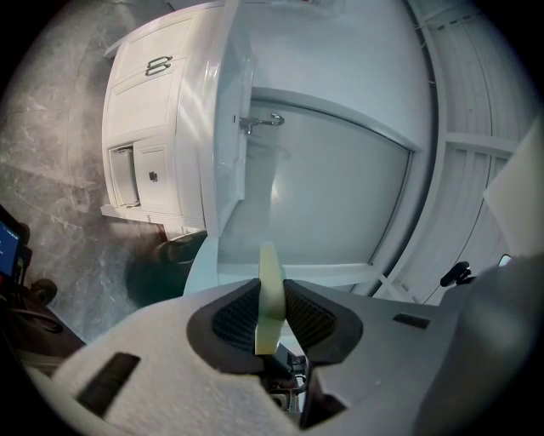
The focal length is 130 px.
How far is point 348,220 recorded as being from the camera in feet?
4.038

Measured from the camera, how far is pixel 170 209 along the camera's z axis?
1.376 ft

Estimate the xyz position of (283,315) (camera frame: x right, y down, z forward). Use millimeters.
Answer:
(9, 77, 88)

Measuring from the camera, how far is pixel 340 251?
141.4 cm

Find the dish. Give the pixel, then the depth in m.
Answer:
(270, 289), 0.096 m

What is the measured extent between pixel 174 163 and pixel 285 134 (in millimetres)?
800

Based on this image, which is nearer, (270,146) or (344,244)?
(270,146)

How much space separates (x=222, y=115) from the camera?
571mm

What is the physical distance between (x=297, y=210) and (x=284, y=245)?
39.9 centimetres

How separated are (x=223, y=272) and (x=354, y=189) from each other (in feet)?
5.122

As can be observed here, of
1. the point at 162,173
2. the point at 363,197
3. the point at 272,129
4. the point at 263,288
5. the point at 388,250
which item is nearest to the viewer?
the point at 263,288

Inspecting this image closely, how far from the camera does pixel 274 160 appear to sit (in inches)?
37.12

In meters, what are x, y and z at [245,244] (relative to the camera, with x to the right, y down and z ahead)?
(-0.272, 0.269, 1.261)

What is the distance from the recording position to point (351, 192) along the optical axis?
110.2 centimetres

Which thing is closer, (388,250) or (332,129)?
(332,129)

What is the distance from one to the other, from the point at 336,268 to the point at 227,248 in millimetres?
1325

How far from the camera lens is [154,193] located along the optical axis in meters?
0.386

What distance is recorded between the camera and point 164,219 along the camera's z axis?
43.6cm
